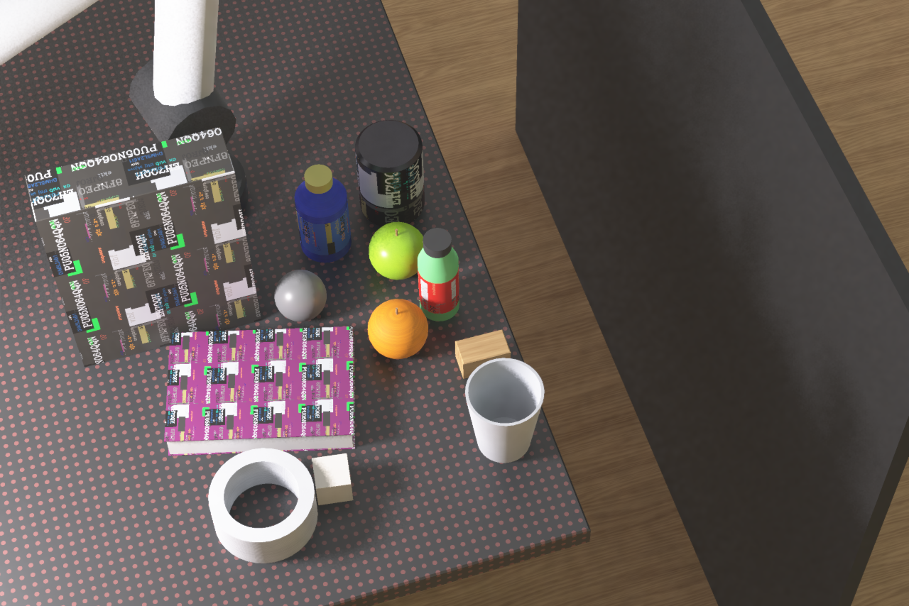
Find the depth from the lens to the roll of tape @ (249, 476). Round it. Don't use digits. One hundred ninety-four centimetres.
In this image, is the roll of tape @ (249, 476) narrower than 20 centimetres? Yep.
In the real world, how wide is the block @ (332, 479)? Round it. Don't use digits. Four centimetres.
